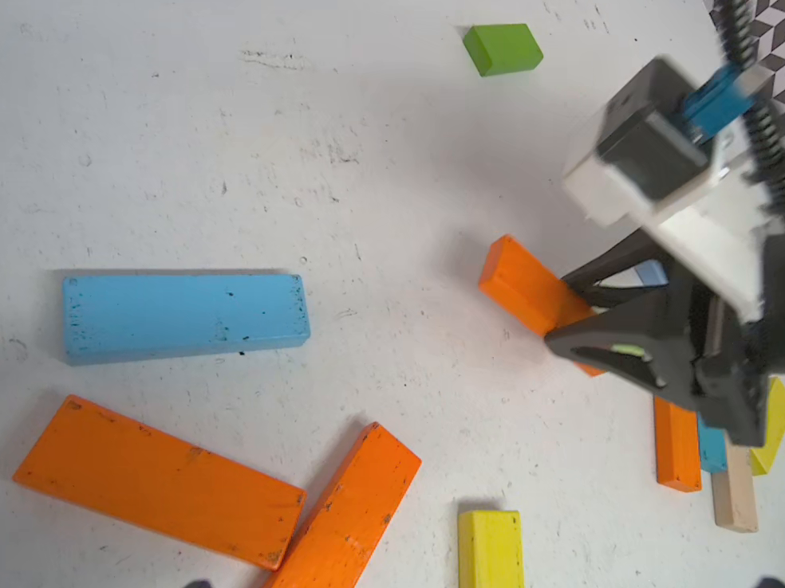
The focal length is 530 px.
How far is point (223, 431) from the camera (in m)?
0.22
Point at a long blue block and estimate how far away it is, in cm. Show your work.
Location: (129, 315)
Edges: (183, 275), (188, 355)
Size in pixels = sqrt((188 - 183)^2 + (355 - 275)^2) = 80 px
Physical size ≈ 3.1 cm
Distance = focal length * physical size / size in pixels = 530 * 3.1 / 80 = 20.5 cm
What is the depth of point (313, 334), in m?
0.26
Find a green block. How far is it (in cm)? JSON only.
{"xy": [502, 47], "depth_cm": 39.8}
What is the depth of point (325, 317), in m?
0.26
